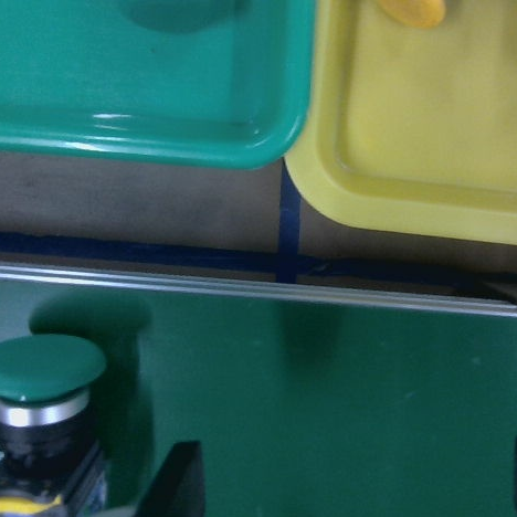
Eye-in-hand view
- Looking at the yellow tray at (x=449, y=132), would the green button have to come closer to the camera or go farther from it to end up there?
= farther
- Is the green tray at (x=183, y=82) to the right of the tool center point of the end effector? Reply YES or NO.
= NO
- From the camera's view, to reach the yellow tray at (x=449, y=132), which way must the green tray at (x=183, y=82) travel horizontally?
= right
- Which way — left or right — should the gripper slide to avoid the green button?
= right
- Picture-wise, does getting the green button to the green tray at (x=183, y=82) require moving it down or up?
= up
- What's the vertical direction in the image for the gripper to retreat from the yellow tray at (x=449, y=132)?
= down
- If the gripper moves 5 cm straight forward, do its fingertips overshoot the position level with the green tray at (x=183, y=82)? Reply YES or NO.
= NO
